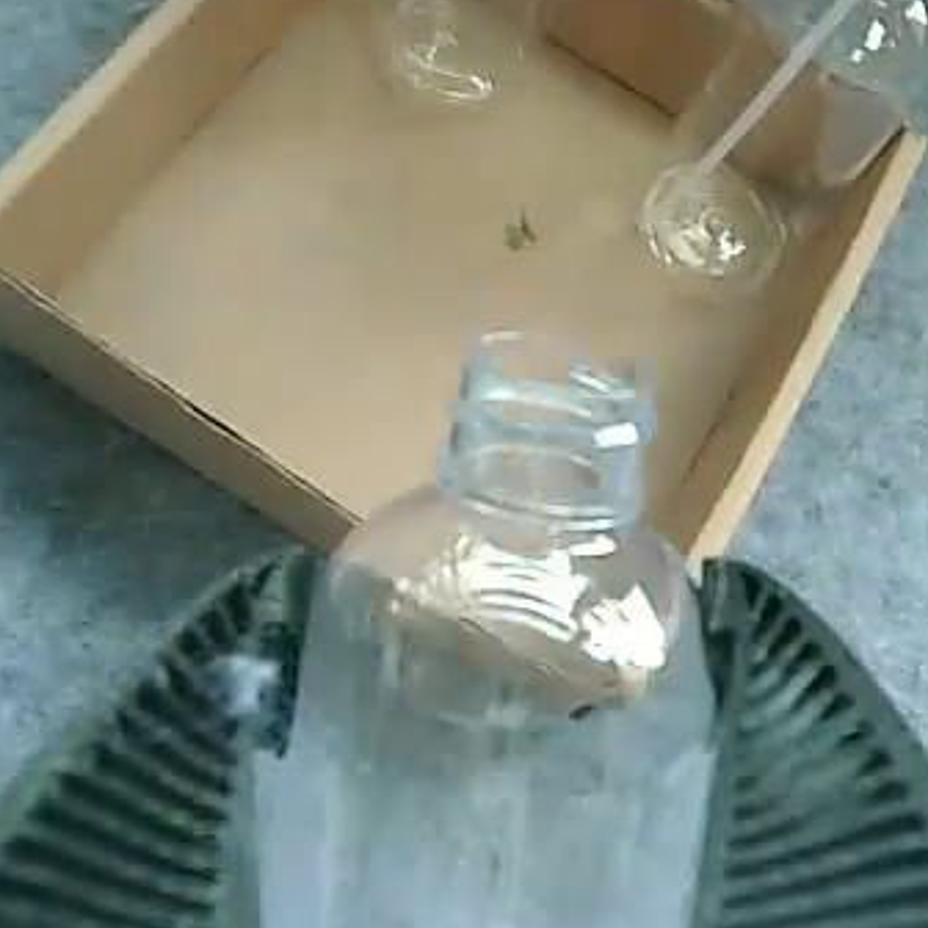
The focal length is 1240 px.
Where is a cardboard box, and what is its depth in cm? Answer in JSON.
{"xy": [261, 252], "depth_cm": 28.4}
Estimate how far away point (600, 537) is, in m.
0.11
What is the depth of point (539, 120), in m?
0.32
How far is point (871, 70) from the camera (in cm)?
23.8
